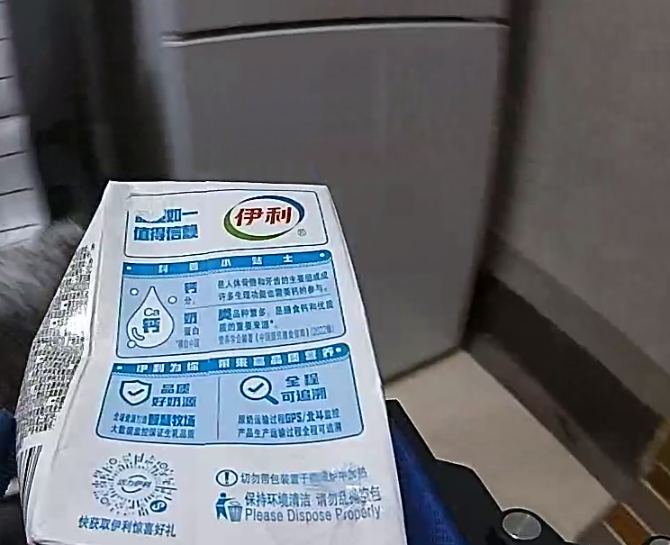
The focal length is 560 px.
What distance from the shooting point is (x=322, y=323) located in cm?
12.6

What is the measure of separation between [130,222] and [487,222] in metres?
0.944

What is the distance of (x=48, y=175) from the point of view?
502 millimetres

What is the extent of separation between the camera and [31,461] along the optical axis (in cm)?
8.9

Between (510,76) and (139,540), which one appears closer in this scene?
(139,540)

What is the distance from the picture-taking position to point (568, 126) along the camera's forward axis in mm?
806

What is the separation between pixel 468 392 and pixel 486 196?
13.57 inches

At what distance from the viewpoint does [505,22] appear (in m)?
0.736

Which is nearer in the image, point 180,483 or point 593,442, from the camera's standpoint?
point 180,483

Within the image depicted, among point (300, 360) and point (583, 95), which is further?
point (583, 95)

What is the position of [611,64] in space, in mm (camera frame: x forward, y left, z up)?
(702, -421, 289)

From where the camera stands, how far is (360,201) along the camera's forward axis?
73.2 cm

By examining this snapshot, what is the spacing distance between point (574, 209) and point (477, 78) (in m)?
0.267

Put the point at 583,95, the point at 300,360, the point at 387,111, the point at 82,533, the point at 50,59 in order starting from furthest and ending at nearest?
1. the point at 583,95
2. the point at 387,111
3. the point at 50,59
4. the point at 300,360
5. the point at 82,533

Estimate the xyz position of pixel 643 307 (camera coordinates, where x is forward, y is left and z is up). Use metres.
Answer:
(0.768, -0.488, -0.053)

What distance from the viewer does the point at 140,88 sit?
645 mm

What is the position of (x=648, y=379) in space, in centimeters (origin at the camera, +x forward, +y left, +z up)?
(77.6, -51.4, -16.4)

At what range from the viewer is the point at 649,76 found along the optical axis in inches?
25.78

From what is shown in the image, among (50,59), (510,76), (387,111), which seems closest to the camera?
(50,59)

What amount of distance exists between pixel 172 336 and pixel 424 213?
2.383ft

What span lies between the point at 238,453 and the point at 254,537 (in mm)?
17

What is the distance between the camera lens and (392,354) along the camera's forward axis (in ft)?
3.092

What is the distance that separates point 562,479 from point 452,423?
0.219m
